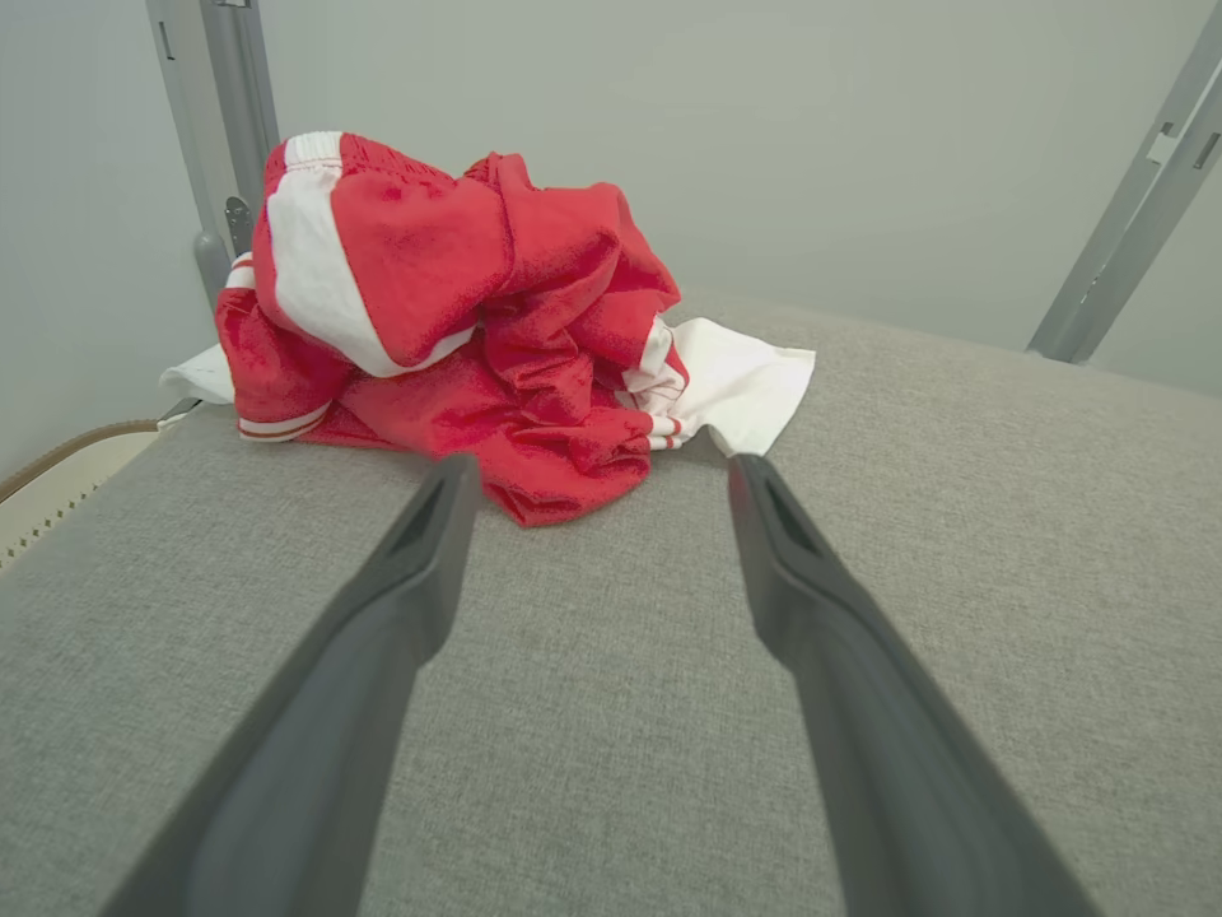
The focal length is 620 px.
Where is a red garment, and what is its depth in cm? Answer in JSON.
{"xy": [439, 326], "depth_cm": 23.4}
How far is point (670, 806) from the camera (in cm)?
18.1
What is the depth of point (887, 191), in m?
0.669
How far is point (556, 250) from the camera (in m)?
0.236
